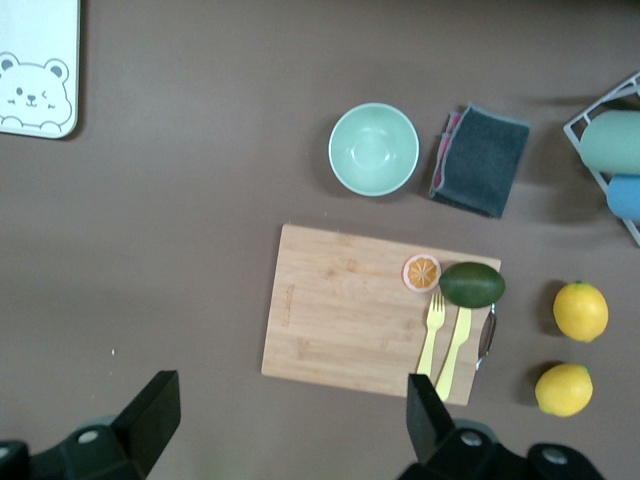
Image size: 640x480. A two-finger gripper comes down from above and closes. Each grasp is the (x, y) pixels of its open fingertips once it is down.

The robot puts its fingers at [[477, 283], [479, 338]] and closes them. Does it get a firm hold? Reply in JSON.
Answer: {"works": false, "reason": "finger_hits_object"}

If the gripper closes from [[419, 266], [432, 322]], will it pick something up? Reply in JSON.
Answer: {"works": false, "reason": "misses"}

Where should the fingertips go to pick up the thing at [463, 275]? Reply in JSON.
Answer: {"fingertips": [[468, 254], [469, 311]]}

